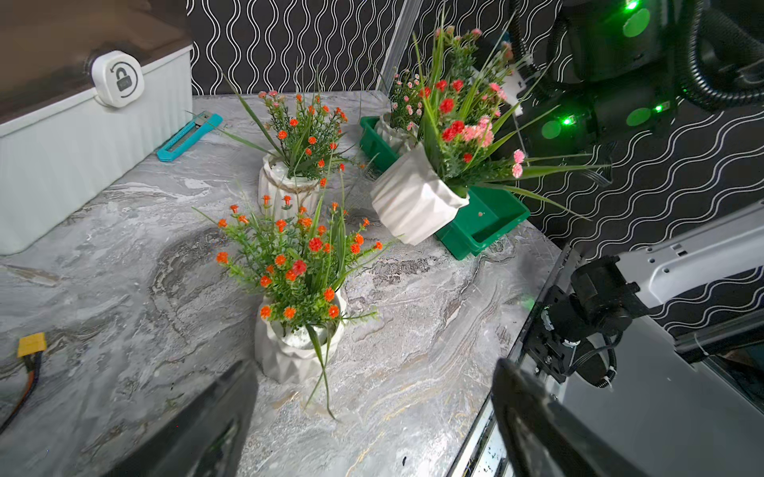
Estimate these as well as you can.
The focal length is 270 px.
Give the depth of the potted gypsophila at (x=420, y=191) relative to the camera.
(a) 28.0 cm
(b) 42.7 cm
(c) 18.4 cm
Answer: a
Operator check: the potted gypsophila at (x=420, y=191) left or right of TCP?
(a) right
(b) left
Answer: a
